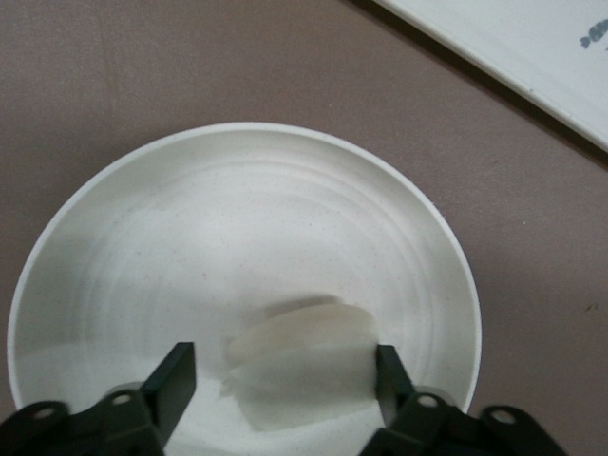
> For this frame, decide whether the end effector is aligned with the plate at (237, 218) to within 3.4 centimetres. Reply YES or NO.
NO
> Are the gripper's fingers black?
Yes, the gripper's fingers are black.
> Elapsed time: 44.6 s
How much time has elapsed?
44.6 s
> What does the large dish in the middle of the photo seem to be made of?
Glazed ceramic, or something like it
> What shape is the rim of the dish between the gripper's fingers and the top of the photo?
Round
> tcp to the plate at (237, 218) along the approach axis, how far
0.8 centimetres in the pointing direction.
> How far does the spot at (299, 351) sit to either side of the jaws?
0.8 centimetres to the right.
